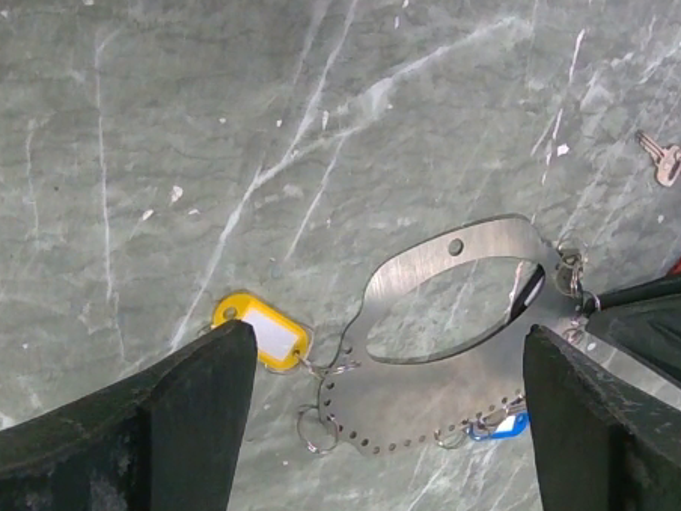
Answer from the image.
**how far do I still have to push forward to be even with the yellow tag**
That'd be 7.5 cm.

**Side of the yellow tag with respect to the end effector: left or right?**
Left, as far as I can tell.

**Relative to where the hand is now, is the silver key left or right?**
Going by the photo, right.

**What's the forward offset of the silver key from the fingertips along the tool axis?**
22.9 cm ahead.

